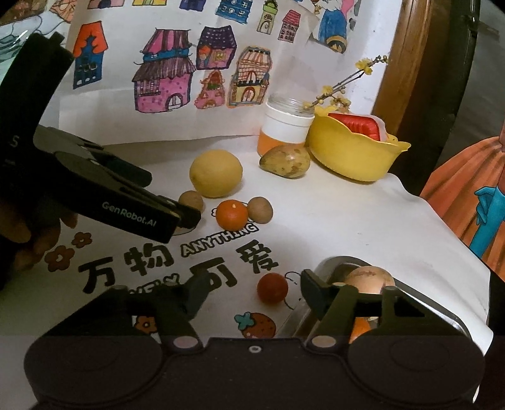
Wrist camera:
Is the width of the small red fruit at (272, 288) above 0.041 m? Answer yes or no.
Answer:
No.
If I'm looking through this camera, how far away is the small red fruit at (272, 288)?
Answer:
17.3 cm.
